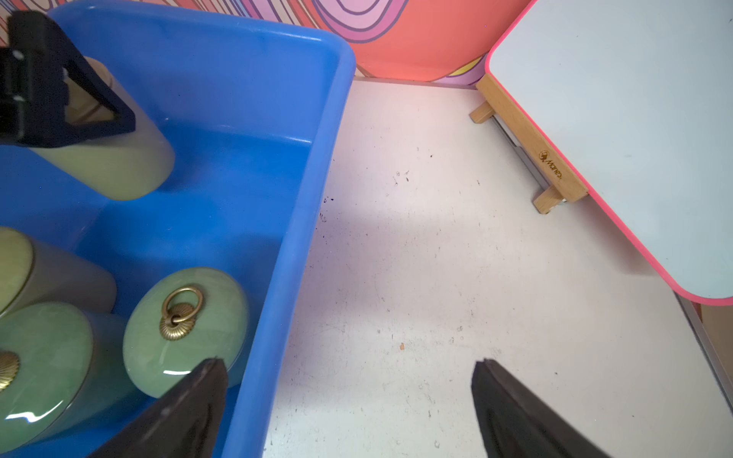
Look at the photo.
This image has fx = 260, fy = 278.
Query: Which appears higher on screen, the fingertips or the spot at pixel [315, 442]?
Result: The fingertips are higher in the 2D image.
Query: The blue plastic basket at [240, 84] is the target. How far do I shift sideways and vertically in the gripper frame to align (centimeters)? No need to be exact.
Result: You'd move 14 cm to the left and 9 cm up.
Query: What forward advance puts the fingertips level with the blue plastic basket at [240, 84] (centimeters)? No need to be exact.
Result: Roughly 29 cm ahead of the tips.
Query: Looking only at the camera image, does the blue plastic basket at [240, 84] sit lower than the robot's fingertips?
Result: No.
